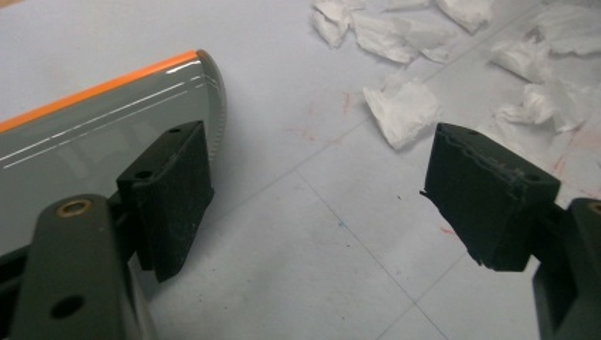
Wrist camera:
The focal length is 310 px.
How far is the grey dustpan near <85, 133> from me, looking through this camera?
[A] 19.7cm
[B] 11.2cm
[A]

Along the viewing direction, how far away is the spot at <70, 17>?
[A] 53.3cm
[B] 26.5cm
[B]

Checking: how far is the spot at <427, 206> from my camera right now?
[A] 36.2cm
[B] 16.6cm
[B]

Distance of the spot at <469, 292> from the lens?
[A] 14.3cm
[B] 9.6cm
[A]

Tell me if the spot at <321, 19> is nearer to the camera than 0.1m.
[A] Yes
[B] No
[B]

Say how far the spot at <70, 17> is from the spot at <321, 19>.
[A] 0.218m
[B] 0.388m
[A]

